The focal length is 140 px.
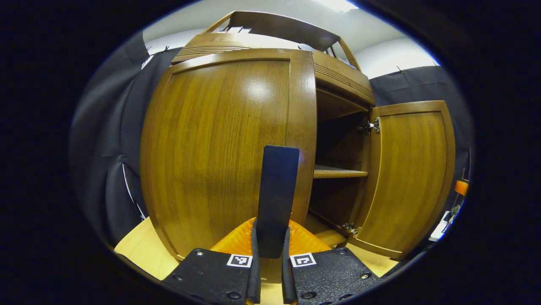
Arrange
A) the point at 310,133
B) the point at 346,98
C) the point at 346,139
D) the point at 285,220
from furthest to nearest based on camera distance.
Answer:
1. the point at 346,139
2. the point at 346,98
3. the point at 310,133
4. the point at 285,220

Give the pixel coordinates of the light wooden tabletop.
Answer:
[139, 250]

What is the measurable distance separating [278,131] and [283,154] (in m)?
0.073

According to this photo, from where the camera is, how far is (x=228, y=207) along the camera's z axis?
17.8 centimetres

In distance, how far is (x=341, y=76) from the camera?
257 mm

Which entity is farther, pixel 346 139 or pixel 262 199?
pixel 346 139

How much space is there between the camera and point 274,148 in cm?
11.2

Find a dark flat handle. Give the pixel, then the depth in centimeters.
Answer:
(277, 186), 11.1 centimeters

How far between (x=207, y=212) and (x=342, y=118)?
51.9 cm

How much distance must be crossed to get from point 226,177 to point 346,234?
46.0cm

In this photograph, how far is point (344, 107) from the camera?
1.027ft

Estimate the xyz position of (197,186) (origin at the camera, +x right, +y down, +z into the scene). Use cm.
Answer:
(-10.8, 5.5, 18.0)

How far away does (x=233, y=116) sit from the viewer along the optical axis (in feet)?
0.593

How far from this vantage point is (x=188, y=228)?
178mm

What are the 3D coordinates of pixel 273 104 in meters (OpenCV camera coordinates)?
(0.007, -0.079, 0.175)

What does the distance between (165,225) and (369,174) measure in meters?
0.530

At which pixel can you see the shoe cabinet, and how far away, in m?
[338, 76], 0.254 m

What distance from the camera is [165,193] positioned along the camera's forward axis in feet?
0.591

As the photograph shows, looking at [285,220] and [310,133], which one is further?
[310,133]

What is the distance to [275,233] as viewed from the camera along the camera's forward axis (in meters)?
0.107
